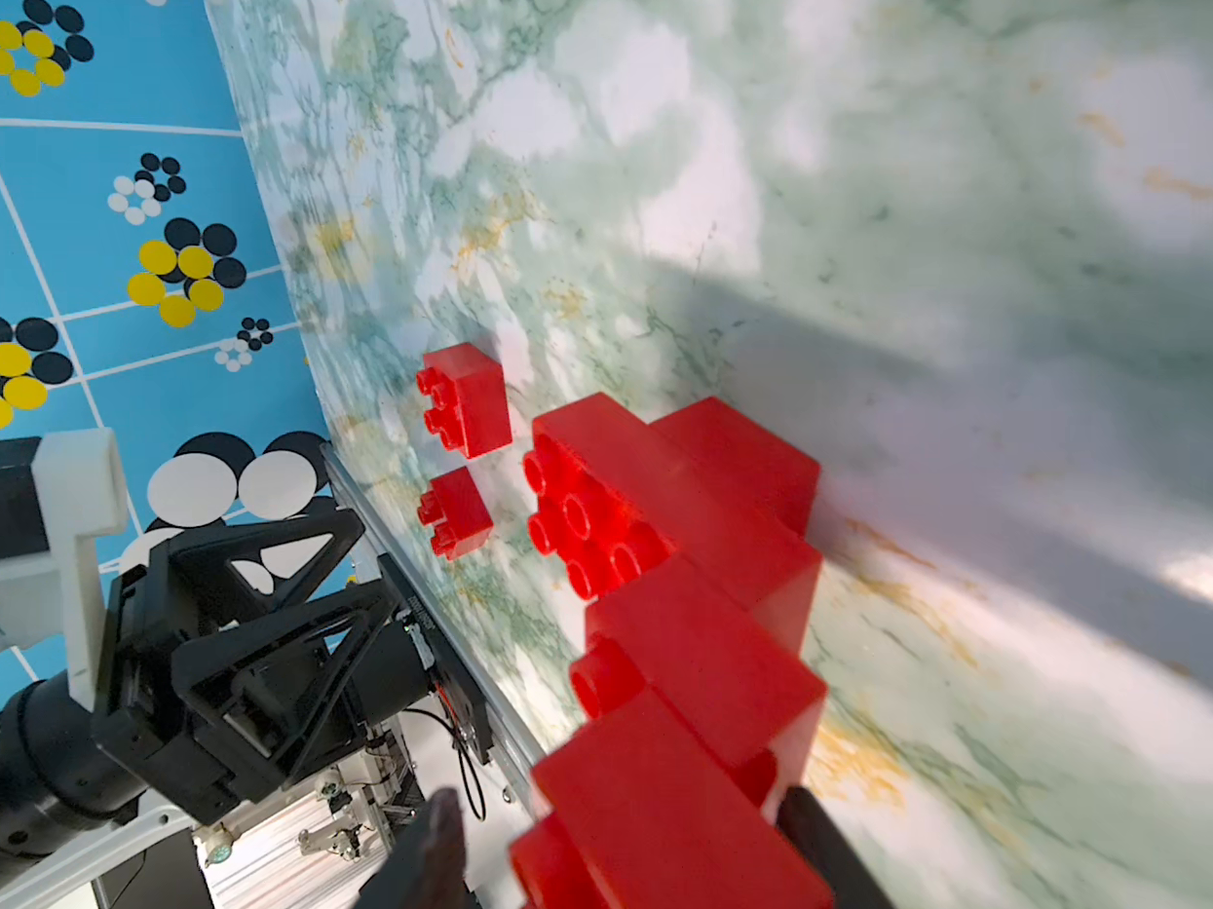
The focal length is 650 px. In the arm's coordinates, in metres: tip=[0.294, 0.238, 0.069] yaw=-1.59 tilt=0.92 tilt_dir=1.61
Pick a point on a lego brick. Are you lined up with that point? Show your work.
Lego brick: at (459, 378)
Going straight down, the gripper lands at: (864, 629)
Error right in the image ≈ -0.154 m
Error up in the image ≈ 0.001 m
Image right, in the arm's axes = (cos(yaw), sin(yaw)) = (cos(-1.59), sin(-1.59)) = (-0.019, -1.000)
Image up, in the arm's axes = (-sin(yaw), cos(yaw)) = (1.000, -0.019)
Move = error right · image right + error up · image up = -0.154 · (-0.019, -1.000) + 0.001 · (1.000, -0.019) = (0.004, 0.154) m
Target = tip + move = (0.294, 0.238) + (0.004, 0.154) = (0.298, 0.392) m
Distance to move = √(0.004² + 0.154²) = 0.154 m
Lined up (within 0.02 m)? 0.154 ≥ 0.02, so no
